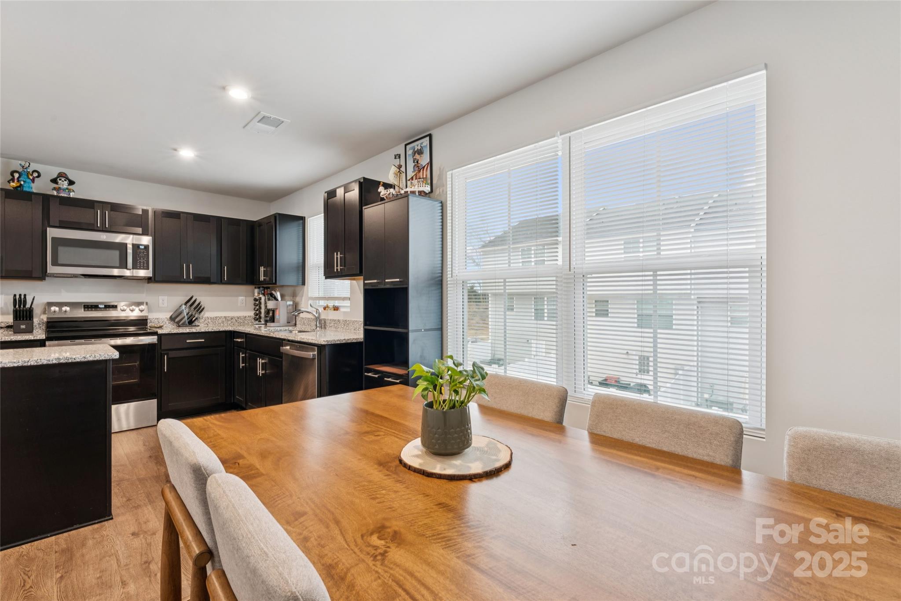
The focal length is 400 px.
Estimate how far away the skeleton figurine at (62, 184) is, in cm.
373.4
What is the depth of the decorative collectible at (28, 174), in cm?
358.4
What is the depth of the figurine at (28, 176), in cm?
358.4
